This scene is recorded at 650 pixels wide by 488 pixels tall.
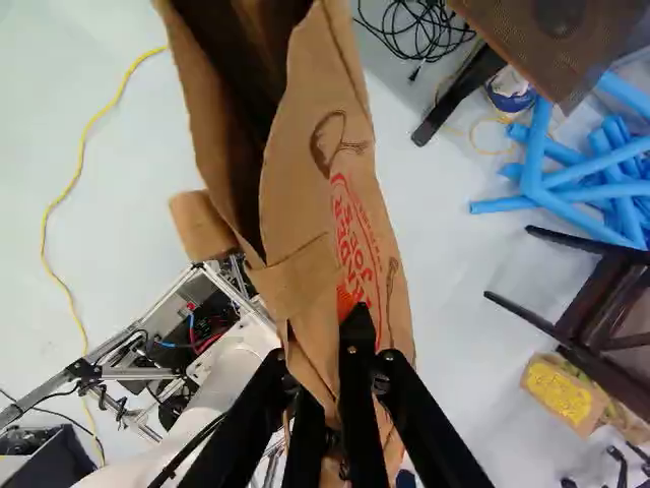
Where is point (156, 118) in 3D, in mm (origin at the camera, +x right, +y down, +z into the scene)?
(-750, -570, 1008)

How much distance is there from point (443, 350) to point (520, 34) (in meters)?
1.247

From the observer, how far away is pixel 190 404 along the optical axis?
0.460 meters

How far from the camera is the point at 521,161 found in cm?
103.7

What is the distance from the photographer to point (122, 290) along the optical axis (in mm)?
1182

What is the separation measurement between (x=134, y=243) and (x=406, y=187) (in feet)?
4.210

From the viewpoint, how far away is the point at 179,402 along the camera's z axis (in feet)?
2.243

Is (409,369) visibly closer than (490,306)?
Yes

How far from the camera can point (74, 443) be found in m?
1.359

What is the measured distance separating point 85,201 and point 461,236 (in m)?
1.727

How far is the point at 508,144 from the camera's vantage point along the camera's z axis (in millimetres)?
1024

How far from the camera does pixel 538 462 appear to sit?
1425mm

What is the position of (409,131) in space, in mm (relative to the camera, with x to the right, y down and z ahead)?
(316, -513, 1018)

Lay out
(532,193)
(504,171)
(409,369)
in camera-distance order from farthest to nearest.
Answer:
(504,171)
(532,193)
(409,369)

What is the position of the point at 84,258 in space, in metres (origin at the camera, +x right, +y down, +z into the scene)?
(-1.203, 0.025, 1.143)

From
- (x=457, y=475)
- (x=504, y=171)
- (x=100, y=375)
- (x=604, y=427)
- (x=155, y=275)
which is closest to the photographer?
(x=457, y=475)

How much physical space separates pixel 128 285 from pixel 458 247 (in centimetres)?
159.7

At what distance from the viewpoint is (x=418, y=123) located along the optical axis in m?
1.010

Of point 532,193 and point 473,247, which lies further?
point 473,247

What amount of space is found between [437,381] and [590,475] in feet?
4.385

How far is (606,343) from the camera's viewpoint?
0.684m

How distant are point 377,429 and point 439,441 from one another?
22mm
